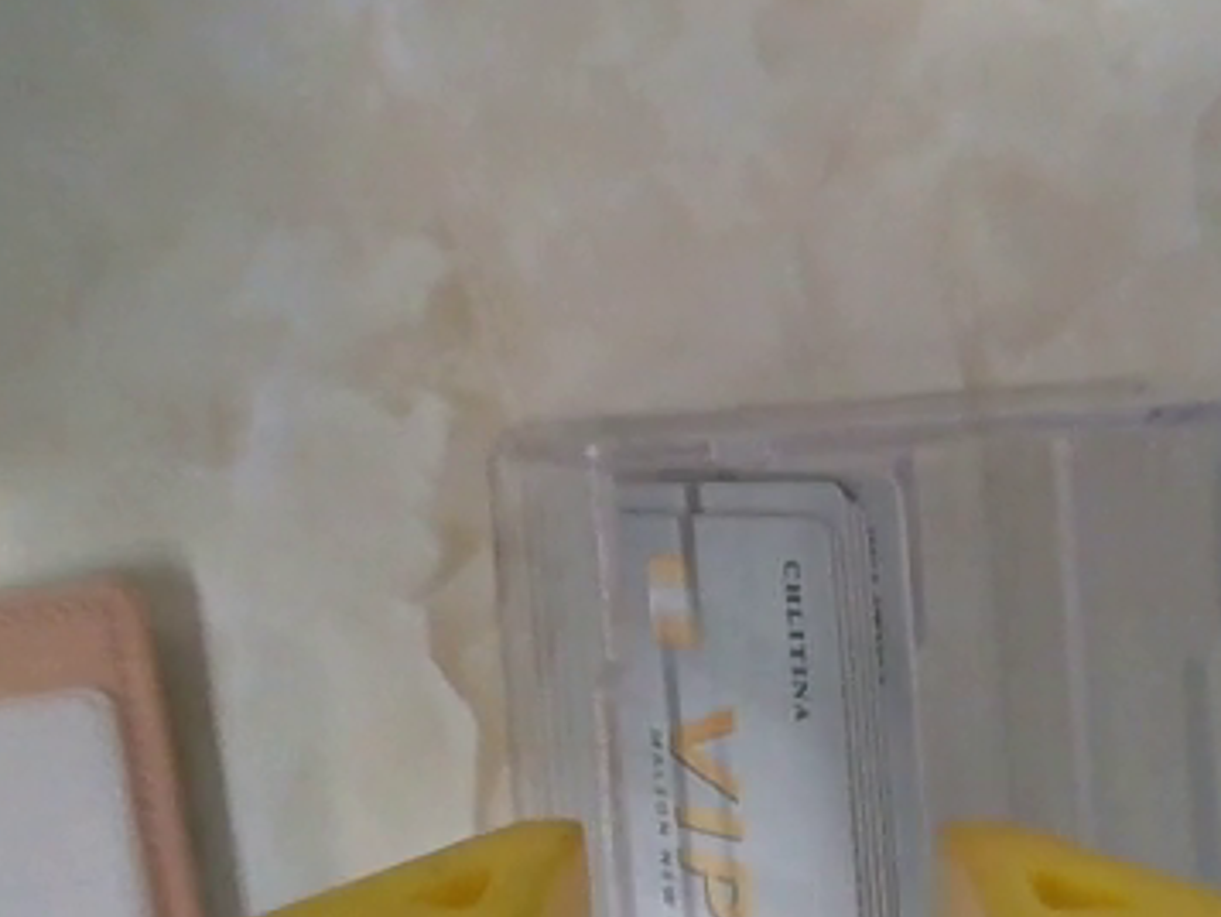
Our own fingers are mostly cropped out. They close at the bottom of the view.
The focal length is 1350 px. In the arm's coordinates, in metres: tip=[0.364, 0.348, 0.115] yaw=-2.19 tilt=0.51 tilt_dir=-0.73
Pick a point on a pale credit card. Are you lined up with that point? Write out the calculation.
Pale credit card: pixel (750, 709)
Going straight down, the gripper lands at: (728, 718)
Offset right in the picture ≈ 0.003 m
Offset up in the picture ≈ 0.001 m
Picture right, in the arm's axes = (cos(yaw), sin(yaw)) = (cos(-2.19), sin(-2.19)) = (-0.580, -0.814)
Picture up, in the arm's axes = (-sin(yaw), cos(yaw)) = (0.814, -0.580)
Move = offset right · picture right + offset up · picture up = 0.003 · (-0.580, -0.814) + 0.001 · (0.814, -0.580) = (-0.001, -0.003) m
Target = tip + move = (0.364, 0.348) + (-0.001, -0.003) = (0.363, 0.345) m
Distance to move = √((-0.001)² + (-0.003)²) = 0.003 m
Lined up (within 0.02 m)? 0.003 < 0.02, so yes
